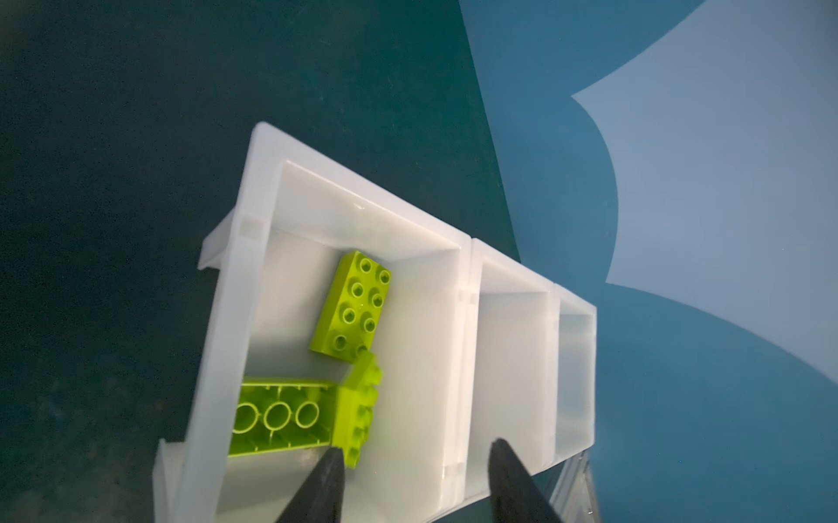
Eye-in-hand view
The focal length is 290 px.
1. Does the green brick near 356,393 need to move down or up in the image so that it reaches the lime green lego near 350,314?
up
2. Would a rightward motion of the gripper carry it toward the green brick near 356,393? True or false?
False.
3. In the camera view, which horizontal direction from the gripper is the lime green lego near 350,314 in?
left
